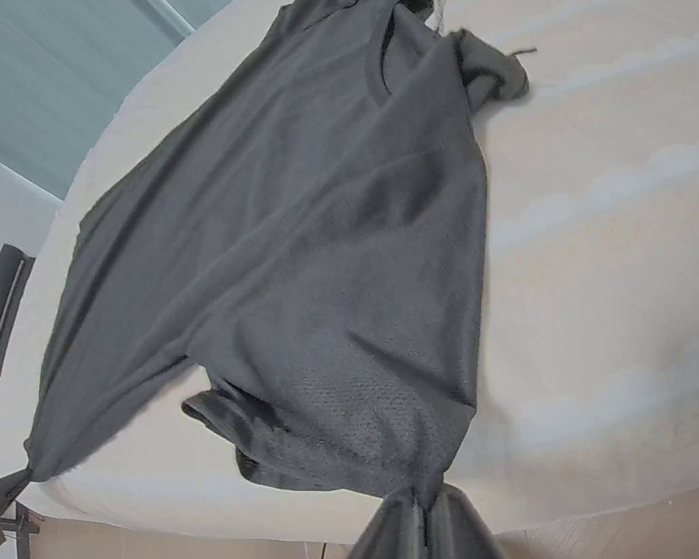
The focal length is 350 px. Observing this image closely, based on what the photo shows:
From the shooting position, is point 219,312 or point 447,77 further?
point 219,312

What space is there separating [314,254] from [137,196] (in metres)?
0.36

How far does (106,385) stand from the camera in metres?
0.26

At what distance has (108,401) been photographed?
24.2 cm

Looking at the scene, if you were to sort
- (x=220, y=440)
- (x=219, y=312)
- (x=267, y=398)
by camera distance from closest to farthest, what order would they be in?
1. (x=267, y=398)
2. (x=220, y=440)
3. (x=219, y=312)

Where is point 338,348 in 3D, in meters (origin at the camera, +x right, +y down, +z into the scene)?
(-0.005, 0.027, 0.135)

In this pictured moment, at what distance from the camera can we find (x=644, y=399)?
0.09 m

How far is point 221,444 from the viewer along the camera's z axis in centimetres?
17.1

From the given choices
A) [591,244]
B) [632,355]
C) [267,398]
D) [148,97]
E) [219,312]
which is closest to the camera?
[632,355]

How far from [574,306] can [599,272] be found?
0.02 metres

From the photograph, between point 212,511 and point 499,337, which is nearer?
point 499,337

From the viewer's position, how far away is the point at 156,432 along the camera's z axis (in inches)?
8.16

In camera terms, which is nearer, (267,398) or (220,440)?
(267,398)

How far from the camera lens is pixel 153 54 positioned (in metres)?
1.46

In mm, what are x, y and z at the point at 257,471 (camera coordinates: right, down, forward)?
(-45, 87, 148)

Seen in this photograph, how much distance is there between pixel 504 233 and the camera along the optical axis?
0.13m

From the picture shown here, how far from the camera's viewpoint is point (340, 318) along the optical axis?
14.5 centimetres

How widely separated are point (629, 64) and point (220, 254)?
266mm

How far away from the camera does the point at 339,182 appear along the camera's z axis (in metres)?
0.17

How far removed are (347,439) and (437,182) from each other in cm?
11.8

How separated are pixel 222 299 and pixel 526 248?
164mm

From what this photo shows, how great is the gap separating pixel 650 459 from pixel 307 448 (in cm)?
12.9

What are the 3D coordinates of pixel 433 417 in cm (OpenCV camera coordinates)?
(2.6, 4.4, 10.3)
